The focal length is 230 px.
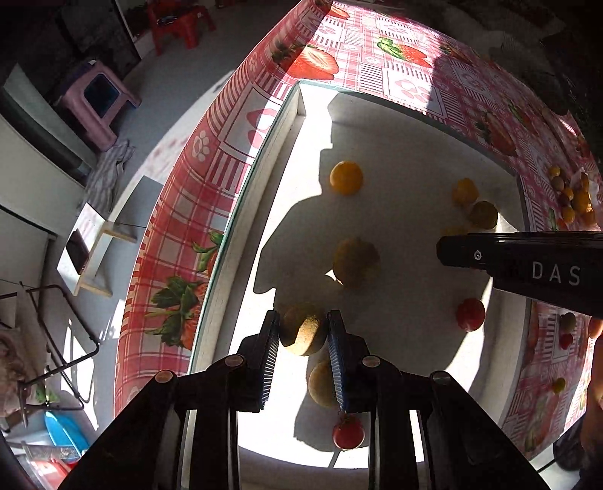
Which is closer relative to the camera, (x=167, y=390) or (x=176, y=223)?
(x=167, y=390)

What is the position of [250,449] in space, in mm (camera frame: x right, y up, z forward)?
(-34, -121, 107)

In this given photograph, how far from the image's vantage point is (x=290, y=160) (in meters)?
0.153

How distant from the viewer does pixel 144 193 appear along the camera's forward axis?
74.3 cm

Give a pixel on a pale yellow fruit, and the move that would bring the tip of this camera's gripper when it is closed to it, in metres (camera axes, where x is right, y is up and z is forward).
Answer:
(320,384), offset (0.009, -0.028, -0.028)

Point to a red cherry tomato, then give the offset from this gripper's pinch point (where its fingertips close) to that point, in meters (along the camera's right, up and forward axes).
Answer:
[348,433], offset (0.025, -0.063, -0.030)

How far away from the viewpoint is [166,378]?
0.062 metres

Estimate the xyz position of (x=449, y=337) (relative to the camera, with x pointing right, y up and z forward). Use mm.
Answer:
(99, -55, 129)

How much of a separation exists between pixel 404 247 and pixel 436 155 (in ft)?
0.307

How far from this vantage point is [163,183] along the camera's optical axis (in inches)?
29.66

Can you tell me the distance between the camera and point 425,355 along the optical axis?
126 millimetres

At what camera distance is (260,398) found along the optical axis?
0.211 ft

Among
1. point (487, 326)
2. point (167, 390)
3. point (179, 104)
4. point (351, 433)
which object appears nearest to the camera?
point (167, 390)

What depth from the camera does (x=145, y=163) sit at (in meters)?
0.775

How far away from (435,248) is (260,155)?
0.127 metres

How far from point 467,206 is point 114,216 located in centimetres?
108.7

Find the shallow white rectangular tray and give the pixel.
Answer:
(222, 301)

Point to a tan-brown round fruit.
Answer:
(301, 332)

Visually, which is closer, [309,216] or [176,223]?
[176,223]

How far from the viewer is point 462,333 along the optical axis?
131 millimetres

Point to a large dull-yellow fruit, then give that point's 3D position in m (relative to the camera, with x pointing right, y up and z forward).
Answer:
[356, 261], at (0.027, -0.002, 0.116)

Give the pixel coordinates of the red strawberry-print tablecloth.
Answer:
(396, 75)

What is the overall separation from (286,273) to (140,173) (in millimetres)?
995
